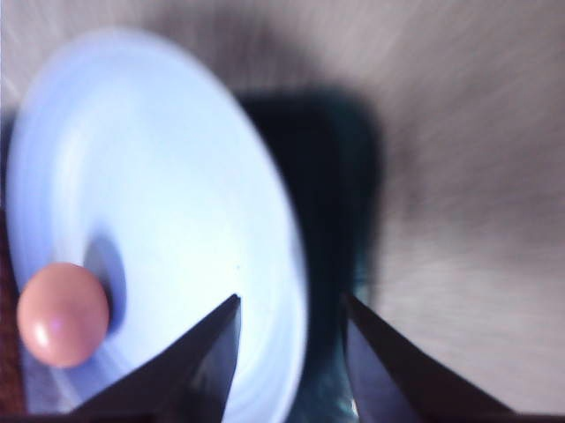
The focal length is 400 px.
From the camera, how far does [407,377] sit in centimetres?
7.7

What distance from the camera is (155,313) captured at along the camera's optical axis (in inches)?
8.48

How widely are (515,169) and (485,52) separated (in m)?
0.038

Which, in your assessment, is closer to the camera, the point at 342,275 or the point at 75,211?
the point at 342,275

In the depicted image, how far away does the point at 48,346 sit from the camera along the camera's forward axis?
0.685 ft

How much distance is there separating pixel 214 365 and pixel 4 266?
281 millimetres

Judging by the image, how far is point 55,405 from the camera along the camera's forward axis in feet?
0.981

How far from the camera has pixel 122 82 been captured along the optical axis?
182mm

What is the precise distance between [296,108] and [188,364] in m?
0.110

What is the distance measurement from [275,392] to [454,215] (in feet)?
0.322

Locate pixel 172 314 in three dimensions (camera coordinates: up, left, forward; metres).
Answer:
(-0.054, 0.061, 0.208)

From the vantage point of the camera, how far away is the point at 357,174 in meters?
0.152

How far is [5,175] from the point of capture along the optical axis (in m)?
0.275

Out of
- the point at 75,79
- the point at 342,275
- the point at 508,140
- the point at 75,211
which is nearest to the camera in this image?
the point at 508,140

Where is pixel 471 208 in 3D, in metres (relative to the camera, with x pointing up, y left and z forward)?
(0.001, -0.061, 0.135)

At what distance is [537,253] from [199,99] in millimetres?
140

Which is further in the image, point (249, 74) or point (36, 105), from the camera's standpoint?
point (36, 105)

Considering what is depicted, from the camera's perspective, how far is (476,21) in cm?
12.5

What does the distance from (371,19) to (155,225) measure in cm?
13.5

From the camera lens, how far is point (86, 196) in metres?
0.223

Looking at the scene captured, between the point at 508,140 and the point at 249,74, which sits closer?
the point at 508,140

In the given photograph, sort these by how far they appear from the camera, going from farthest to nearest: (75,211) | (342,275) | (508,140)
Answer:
(75,211)
(342,275)
(508,140)

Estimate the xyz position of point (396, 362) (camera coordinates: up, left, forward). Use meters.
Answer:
(-0.031, -0.022, 0.082)
